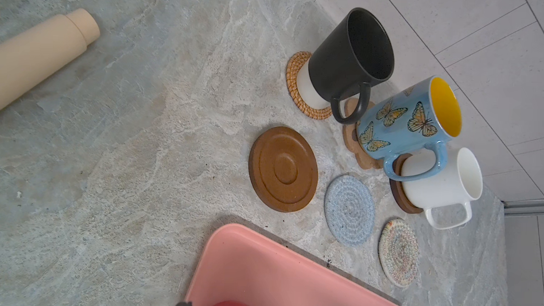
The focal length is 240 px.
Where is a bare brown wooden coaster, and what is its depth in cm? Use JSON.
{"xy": [283, 165], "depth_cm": 32.8}
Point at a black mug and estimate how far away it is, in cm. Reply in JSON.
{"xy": [349, 64], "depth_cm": 28.1}
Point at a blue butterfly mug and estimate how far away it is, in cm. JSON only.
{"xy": [416, 121], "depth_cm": 32.7}
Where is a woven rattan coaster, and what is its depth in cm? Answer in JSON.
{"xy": [297, 60], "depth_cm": 37.9}
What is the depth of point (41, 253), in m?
0.20
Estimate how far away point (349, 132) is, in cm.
40.6
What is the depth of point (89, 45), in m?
0.25
